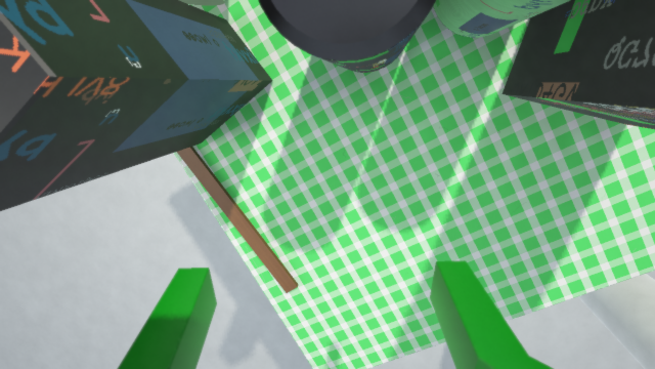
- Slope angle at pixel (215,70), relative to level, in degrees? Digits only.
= 90
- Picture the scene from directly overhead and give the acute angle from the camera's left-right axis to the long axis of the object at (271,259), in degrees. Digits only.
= 54
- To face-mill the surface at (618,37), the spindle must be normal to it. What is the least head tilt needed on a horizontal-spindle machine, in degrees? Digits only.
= 0
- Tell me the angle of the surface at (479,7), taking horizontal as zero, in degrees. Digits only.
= 90
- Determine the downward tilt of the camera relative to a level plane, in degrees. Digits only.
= 72
